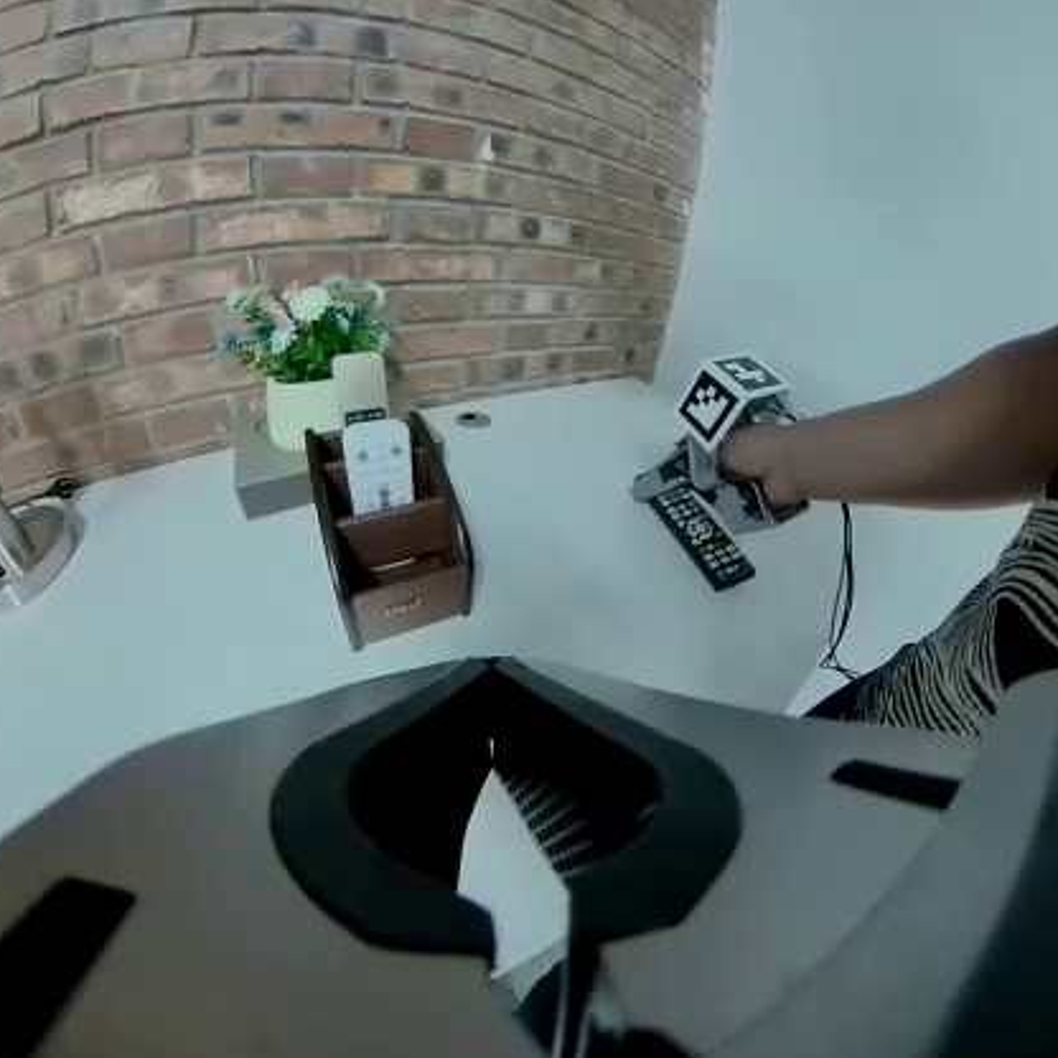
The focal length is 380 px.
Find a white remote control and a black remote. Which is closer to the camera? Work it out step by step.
White remote control: pixel (380, 443), depth ≈ 27.5 cm
Black remote: pixel (680, 507), depth ≈ 42.6 cm
Compare the depths: 27.5 < 42.6
Answer: white remote control
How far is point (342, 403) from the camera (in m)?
0.301
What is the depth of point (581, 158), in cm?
52.1
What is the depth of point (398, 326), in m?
0.537
